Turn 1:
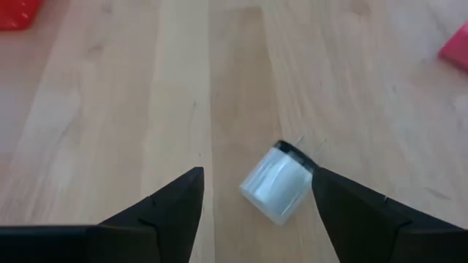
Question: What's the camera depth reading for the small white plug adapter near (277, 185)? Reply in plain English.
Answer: The distance from the camera to the small white plug adapter near (277, 185) is 4.6 inches.

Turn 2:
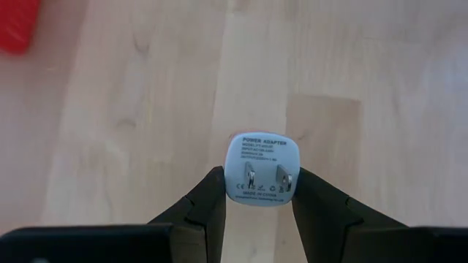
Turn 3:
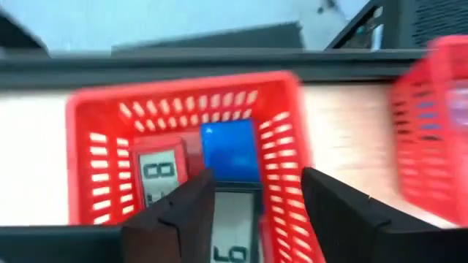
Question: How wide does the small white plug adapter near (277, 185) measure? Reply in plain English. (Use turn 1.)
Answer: The small white plug adapter near (277, 185) is roughly 1.4 inches across.

